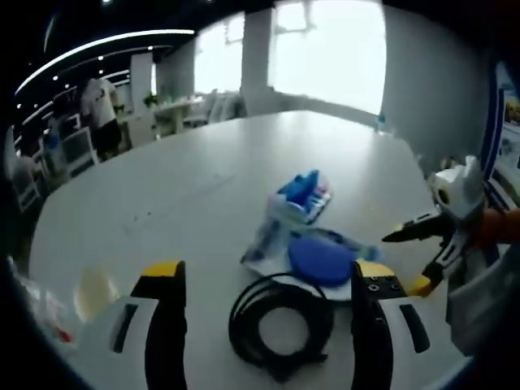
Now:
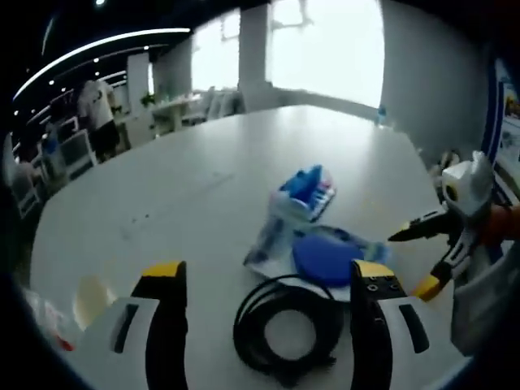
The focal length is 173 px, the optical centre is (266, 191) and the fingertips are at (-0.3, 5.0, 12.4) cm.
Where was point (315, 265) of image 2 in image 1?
[310, 265]
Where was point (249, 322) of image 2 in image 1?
[243, 318]
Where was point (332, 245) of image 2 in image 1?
[326, 247]
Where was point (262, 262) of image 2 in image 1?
[258, 261]
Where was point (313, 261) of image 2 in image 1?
[308, 261]
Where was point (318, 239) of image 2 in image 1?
[313, 240]
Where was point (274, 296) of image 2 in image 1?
[268, 294]
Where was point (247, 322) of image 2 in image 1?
[241, 318]
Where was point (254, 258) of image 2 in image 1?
[251, 257]
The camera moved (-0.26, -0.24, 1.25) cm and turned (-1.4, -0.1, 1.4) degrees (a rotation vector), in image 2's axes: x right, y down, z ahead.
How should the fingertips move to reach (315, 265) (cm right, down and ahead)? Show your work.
Same point in image 1: (310, 265)
Lens distortion: small
With the camera's turn undone = (310, 265) rotated by (1.4, 0.1, -1.4) degrees = (312, 259)
Shift in y = 259 − 265 = -6 px, too small to triangulate
Estimated depth ≈ 20.7 cm
Right of the camera ≈ 6.5 cm
Down from the camera ≈ 9.8 cm
From the fingertips = (right, down, depth) − fingertips = (6.5, 9.8, 20.7) − (-0.3, 5.0, 12.4) = (6.8, 4.8, 8.3) cm
If I closed now, would that point be between the fingertips? no
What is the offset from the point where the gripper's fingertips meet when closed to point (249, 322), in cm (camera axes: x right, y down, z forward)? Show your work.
Same point in image 1: (243, 318)
Lens distortion: too large to triangulate
Estimated depth ≈ 14.9 cm
Right of the camera ≈ -2.0 cm
Down from the camera ≈ 14.5 cm
From the fingertips = (right, down, depth) − fingertips = (-2.0, 14.5, 14.9) − (-0.3, 5.0, 12.4) = (-1.7, 9.5, 2.5) cm
If I closed now, would that point be between the fingertips? no
